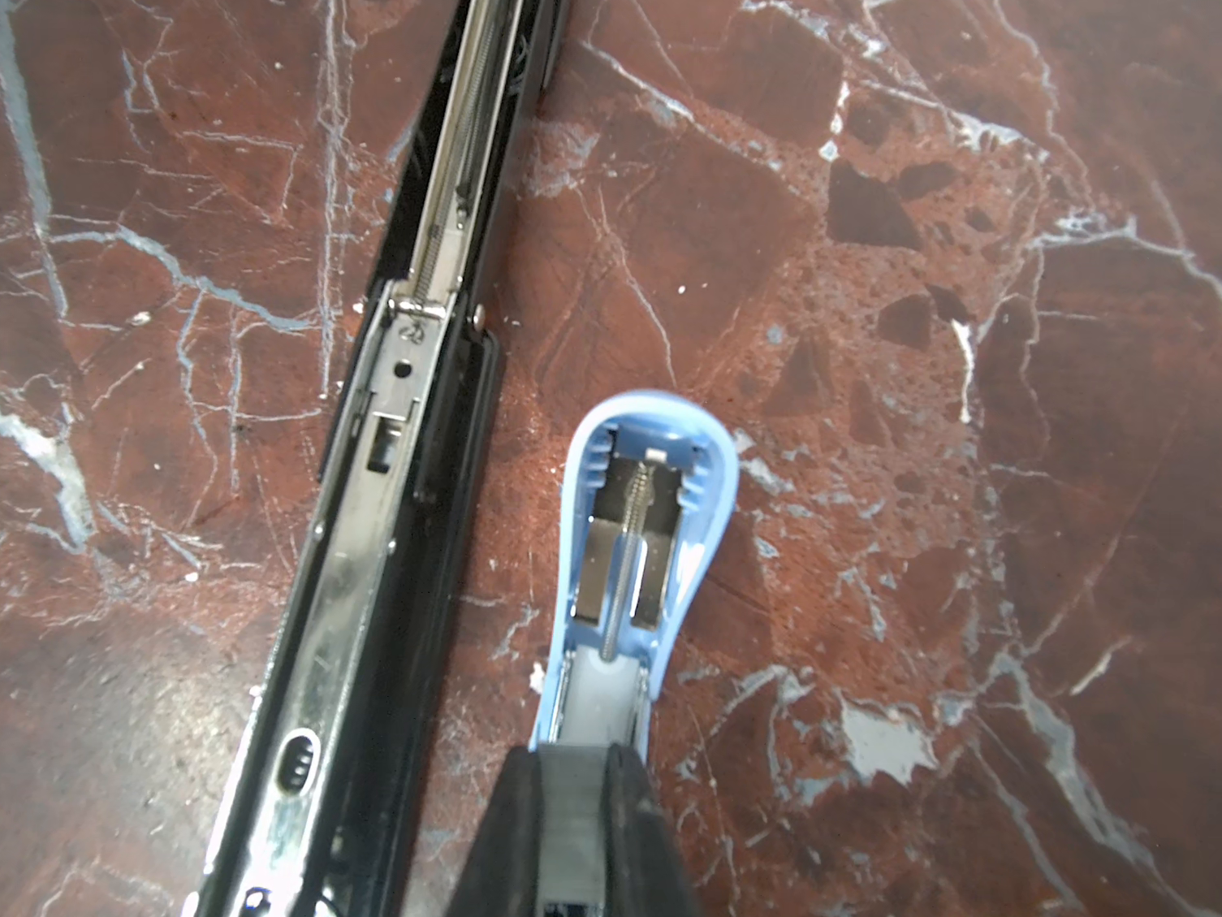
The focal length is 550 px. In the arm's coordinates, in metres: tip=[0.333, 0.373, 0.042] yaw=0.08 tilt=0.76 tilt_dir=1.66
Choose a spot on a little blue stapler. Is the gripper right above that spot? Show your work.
Little blue stapler: at (572, 871)
Where the gripper would land: (559, 772)
Error right in the picture ≈ 0.002 m
Error up in the picture ≈ -0.010 m
Picture right, in the arm's axes = (cos(yaw), sin(yaw)) = (cos(0.08), sin(0.08)) = (0.997, 0.080)
Picture up, in the arm's axes = (-sin(yaw), cos(yaw)) = (-0.080, 0.997)
Move = error right · picture right + error up · picture up = 0.002 · (0.997, 0.080) + (-0.010) · (-0.080, 0.997) = (0.003, -0.010) m
Goal = tip + move = (0.333, 0.373) + (0.003, -0.010) = (0.336, 0.363) m
Distance to move = √(0.003² + (-0.010)²) = 0.010 m
Lined up (within 0.02 m)? 0.010 < 0.02, so yes
